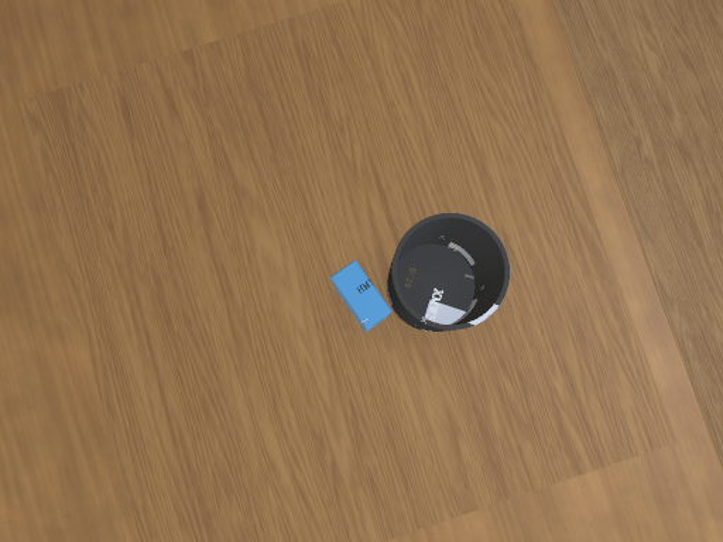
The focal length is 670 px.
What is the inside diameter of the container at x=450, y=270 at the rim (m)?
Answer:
0.067 m
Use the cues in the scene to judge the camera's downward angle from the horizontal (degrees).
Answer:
84°
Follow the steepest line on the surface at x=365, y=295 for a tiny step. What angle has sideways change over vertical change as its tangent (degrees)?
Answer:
90°
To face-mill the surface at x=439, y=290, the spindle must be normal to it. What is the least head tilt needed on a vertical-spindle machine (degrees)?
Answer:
0°
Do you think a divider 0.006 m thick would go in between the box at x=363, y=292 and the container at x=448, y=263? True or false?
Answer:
True
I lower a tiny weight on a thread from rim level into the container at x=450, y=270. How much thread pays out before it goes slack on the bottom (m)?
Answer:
0.106 m
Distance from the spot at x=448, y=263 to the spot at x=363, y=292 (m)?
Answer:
0.140 m
